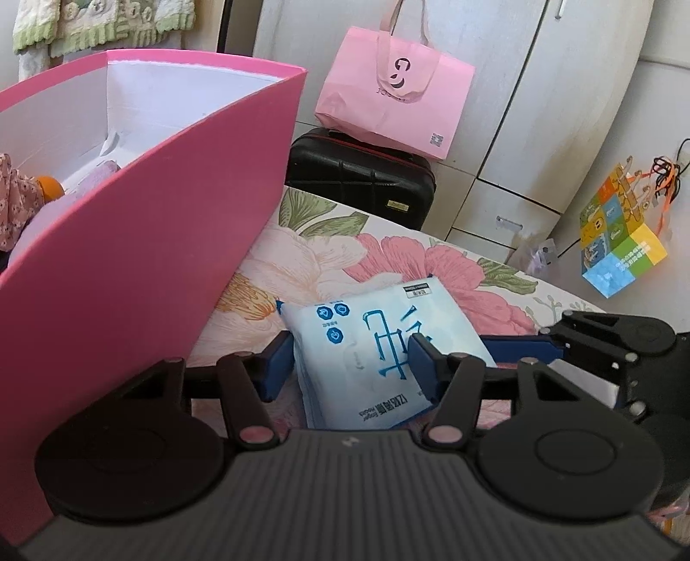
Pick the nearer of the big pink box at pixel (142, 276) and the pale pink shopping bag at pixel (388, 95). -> the big pink box
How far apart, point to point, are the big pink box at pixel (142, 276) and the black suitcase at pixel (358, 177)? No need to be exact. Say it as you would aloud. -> sixty-three centimetres
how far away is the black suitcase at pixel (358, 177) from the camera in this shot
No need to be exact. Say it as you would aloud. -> sixty-eight centimetres
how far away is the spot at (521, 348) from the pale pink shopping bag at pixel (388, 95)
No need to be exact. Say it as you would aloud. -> sixty-four centimetres
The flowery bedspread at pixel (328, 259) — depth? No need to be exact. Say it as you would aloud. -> twenty-three centimetres
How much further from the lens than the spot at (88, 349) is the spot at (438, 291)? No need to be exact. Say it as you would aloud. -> fourteen centimetres
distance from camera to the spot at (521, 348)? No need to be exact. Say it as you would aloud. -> eighteen centimetres
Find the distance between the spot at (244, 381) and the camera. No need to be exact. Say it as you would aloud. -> eight centimetres
